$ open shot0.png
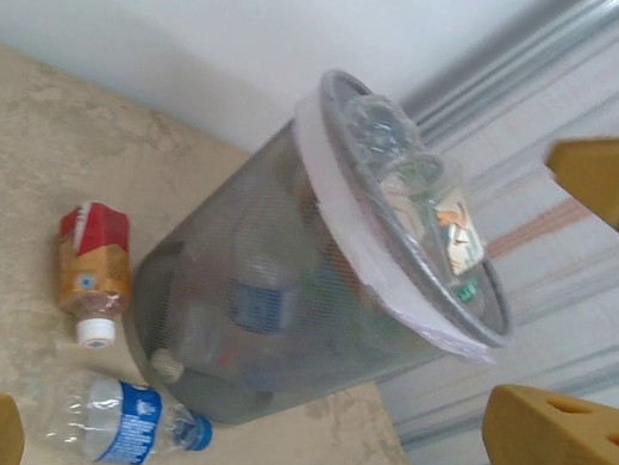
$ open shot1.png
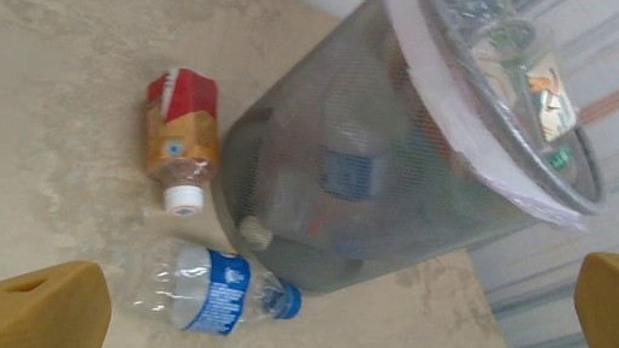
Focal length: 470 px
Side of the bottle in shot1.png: left.
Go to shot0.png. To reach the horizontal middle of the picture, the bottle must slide right.
